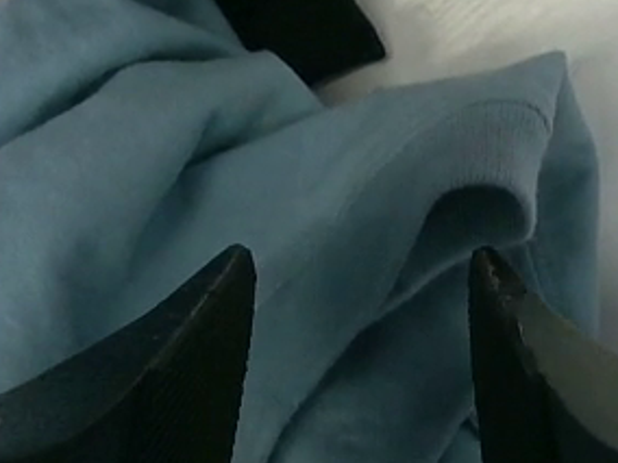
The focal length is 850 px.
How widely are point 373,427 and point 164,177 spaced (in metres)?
0.06

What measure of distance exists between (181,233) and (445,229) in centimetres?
5.7

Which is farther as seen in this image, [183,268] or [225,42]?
[225,42]

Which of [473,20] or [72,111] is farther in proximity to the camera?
[473,20]

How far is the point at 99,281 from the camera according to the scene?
16.5 cm

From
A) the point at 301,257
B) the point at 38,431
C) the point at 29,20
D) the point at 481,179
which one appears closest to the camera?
the point at 38,431

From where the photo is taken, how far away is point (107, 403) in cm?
8.6

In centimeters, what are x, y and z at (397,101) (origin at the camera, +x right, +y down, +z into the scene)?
(1.8, -2.7, 17.1)

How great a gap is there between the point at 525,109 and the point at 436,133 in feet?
0.05

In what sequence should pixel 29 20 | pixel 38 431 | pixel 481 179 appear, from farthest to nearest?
pixel 29 20
pixel 481 179
pixel 38 431

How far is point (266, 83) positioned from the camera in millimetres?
184

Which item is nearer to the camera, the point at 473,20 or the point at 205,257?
the point at 205,257

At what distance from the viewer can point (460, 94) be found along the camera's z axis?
0.515 feet

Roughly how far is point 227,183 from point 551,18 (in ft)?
0.30

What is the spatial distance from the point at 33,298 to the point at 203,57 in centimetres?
6.9

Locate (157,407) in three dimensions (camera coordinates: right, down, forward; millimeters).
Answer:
(-16, 19, 95)

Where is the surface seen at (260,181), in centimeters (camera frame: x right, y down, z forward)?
(-1.0, -1.1, 18.0)

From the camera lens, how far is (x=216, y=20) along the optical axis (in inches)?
8.14

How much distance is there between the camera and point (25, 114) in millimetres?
177

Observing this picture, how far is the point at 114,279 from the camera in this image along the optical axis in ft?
0.55

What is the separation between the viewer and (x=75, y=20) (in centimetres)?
18.2

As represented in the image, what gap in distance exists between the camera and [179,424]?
0.10m

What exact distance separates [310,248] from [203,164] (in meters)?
0.04
